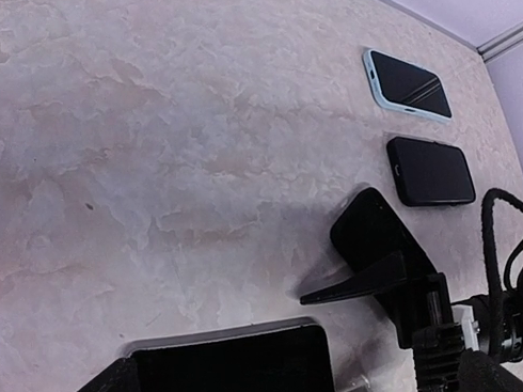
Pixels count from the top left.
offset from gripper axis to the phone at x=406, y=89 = Right by 5.3 inches, then up by 0.5 inches.
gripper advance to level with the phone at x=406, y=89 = 14.9 inches.
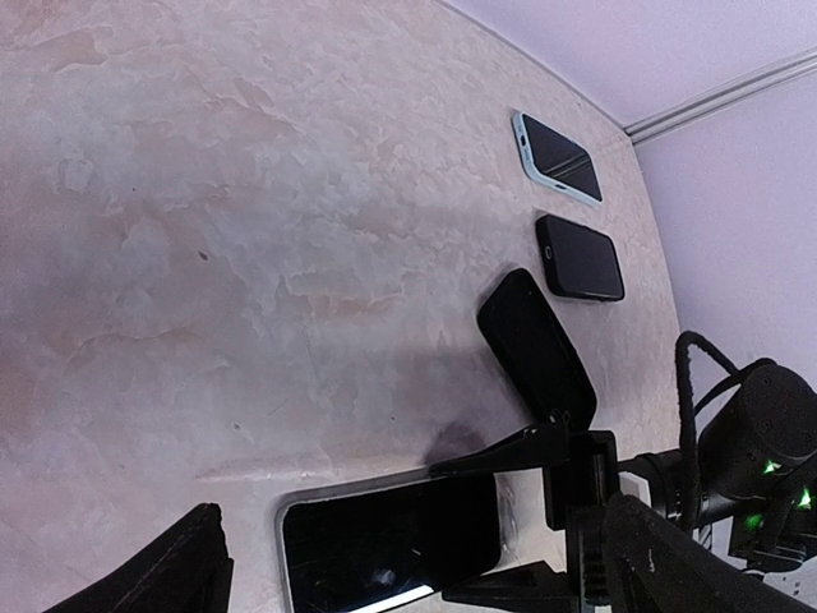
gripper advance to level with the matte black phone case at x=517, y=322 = 9.1 inches.
